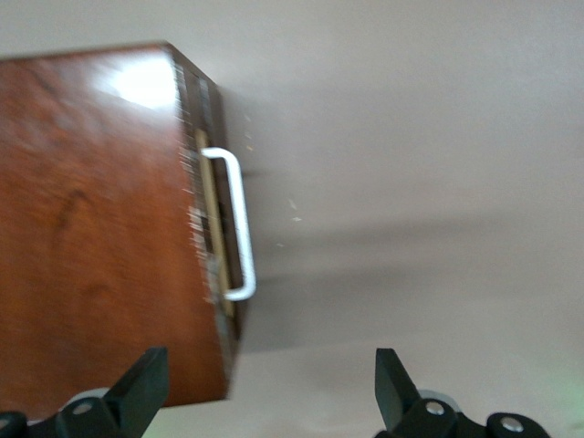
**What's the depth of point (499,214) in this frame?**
550 millimeters

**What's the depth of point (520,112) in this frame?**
517 millimeters

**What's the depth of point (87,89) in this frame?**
292 millimeters

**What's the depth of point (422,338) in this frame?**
593 millimeters

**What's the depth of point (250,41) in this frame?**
482 millimeters

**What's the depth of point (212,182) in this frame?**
377 millimeters

